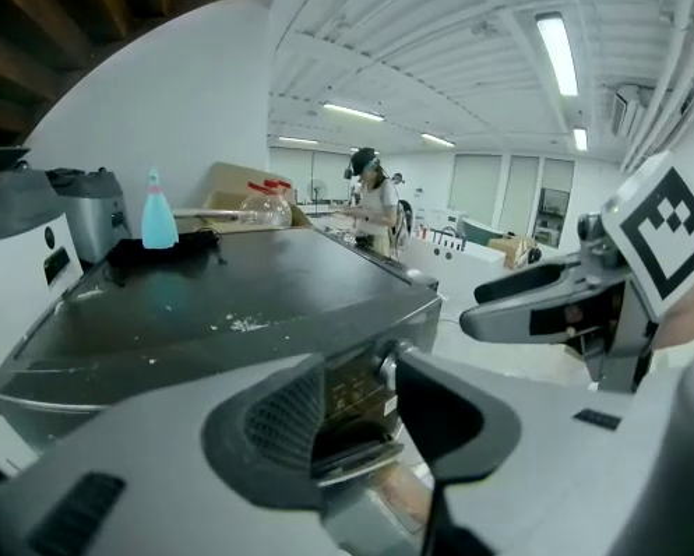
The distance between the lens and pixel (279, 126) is 4.62m.
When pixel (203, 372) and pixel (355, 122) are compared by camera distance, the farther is pixel (355, 122).
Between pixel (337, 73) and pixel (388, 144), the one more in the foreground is pixel (337, 73).
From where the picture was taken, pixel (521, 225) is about 4.22m away.
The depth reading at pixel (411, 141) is 4.68m.
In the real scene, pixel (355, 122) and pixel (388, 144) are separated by 1.23m, point to point.
